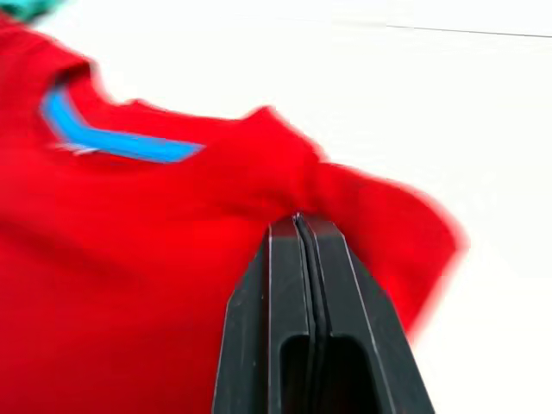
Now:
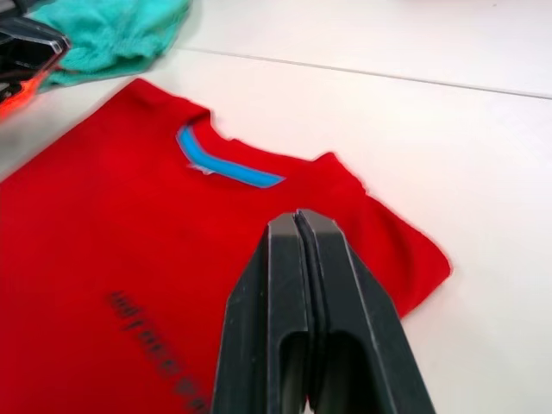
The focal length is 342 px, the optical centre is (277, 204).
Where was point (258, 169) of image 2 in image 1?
[153, 139]
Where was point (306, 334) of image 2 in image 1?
on the gripper
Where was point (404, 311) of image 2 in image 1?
hidden
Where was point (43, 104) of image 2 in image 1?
out of view
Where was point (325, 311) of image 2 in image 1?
on the gripper
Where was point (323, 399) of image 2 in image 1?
on the gripper
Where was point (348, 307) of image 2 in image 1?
on the gripper
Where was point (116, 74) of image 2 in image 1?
out of view
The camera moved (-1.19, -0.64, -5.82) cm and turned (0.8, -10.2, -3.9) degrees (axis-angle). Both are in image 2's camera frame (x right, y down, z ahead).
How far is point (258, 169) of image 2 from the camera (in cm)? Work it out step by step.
Same point in image 1: (153, 139)
Lens distortion: small
With the camera's turn undone = (153, 139) rotated by (-0.8, 10.2, 3.9) degrees = (223, 141)
Shift in x = 223 - 258 = -35 px
Pixels from centre = 223 - 277 = -54 px
Depth = (focal length · move right - pixels from centre · move ahead) / shift = (342 · (-1.19) - (-54) · (-5.82)) / (-35) = (-406.98 - 314.28) / (-35) = -721.26 / (-35) = 20.6 cm
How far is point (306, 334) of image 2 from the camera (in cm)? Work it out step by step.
Same point in image 1: it moves with the camera, so can't triangulate
Depth by eye ≈ 5.6 cm
